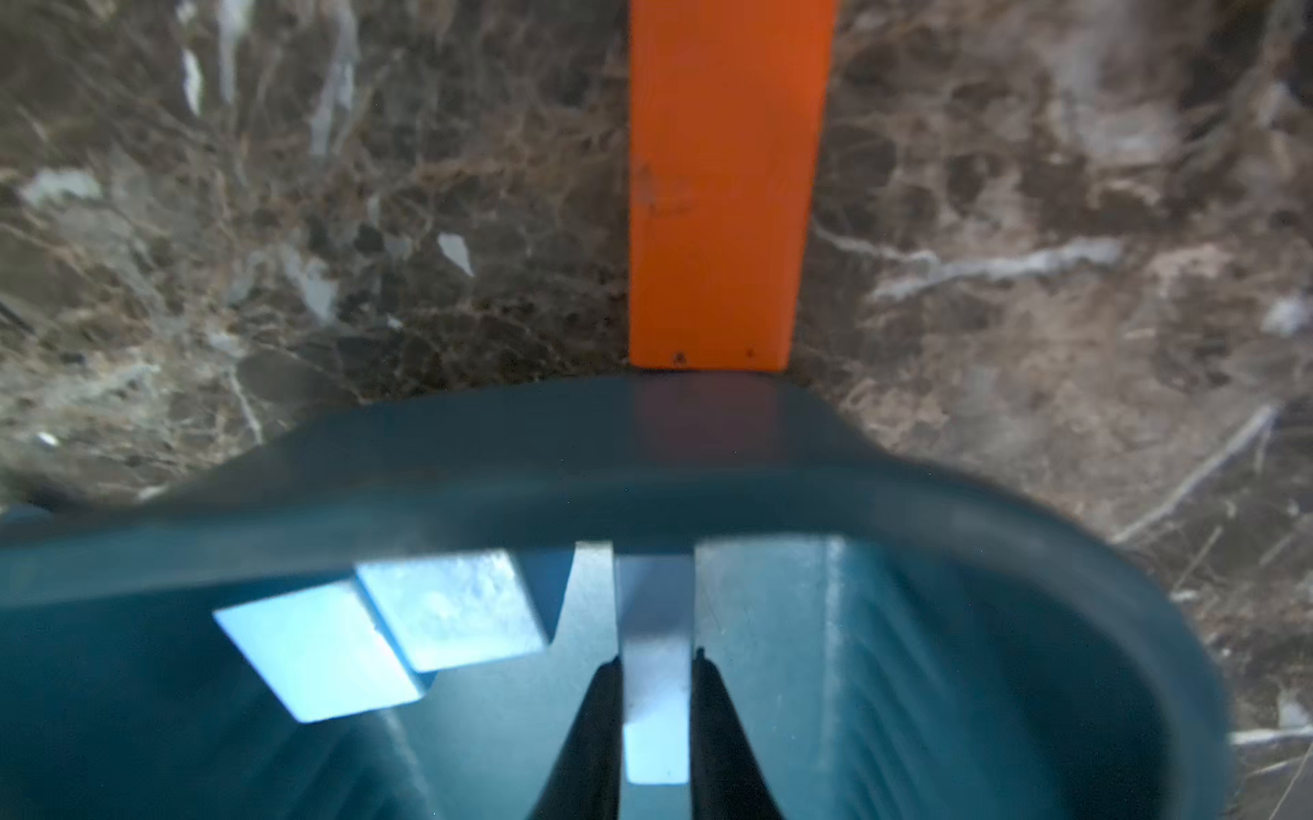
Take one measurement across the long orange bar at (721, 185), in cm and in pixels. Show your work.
Actual size ≈ 2.9 cm
Edges: (629, 185), (812, 186)
Size in pixels = √((812 - 629)² + (186 - 185)²) = 183 px
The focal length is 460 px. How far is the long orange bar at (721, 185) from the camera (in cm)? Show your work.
Depth = focal length × actual size / size in pixels = 460 × 2.9 / 183 = 7.3 cm
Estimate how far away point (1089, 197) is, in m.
0.086
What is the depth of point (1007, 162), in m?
0.085
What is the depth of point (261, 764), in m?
0.106
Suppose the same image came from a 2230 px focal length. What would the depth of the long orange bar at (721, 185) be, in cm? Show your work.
Depth = focal length × actual size / size in pixels = 2230 × 2.9 / 183 = 35.3 cm
